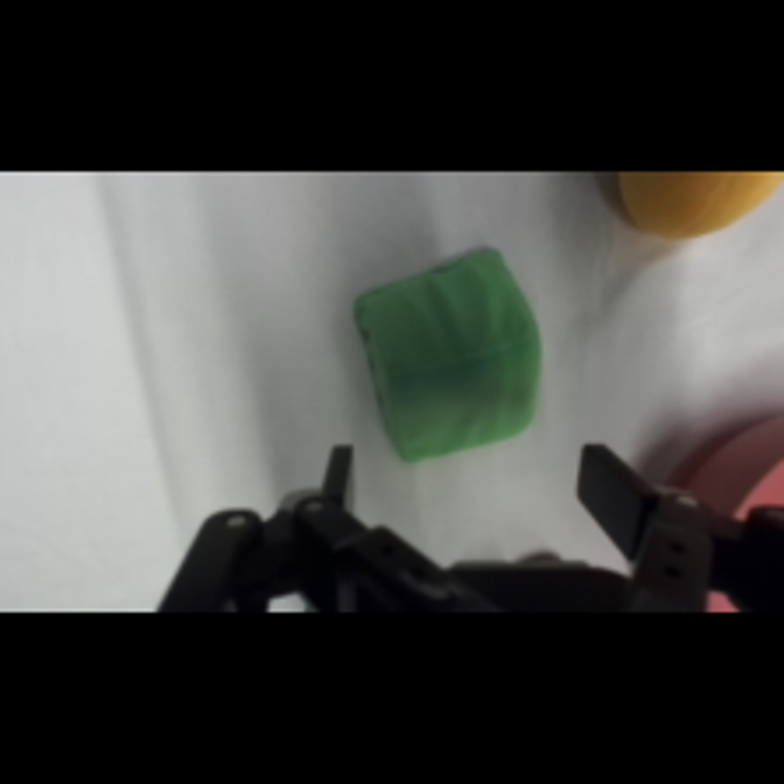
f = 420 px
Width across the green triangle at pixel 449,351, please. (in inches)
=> I'd put it at 3.1 in.
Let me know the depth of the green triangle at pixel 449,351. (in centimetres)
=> Looks like 19.7 cm.
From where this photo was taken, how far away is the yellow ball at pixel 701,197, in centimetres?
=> Looks like 17.9 cm.
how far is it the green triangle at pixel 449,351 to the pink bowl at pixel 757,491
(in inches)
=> Roughly 5.9 in in a straight line.
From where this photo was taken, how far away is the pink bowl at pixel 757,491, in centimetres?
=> Depth: 18.7 cm.
